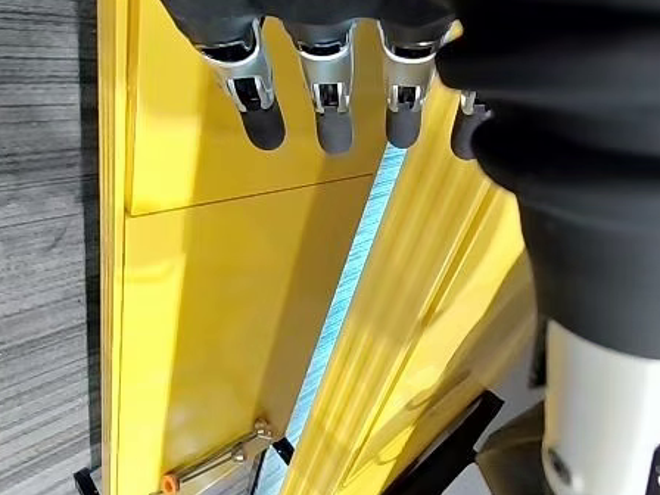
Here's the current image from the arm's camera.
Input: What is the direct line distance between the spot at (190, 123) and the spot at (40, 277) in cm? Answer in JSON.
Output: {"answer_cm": 41.5}
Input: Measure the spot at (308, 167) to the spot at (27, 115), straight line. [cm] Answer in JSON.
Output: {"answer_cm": 36.0}
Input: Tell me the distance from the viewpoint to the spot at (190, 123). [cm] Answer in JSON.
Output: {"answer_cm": 51.6}
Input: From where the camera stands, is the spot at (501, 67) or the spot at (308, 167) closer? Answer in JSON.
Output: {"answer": "spot at (501, 67)"}
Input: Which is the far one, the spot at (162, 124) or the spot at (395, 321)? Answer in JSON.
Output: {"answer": "spot at (162, 124)"}
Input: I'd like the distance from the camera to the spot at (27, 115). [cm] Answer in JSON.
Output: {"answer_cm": 60.5}
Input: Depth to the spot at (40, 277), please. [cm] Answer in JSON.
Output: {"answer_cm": 74.6}
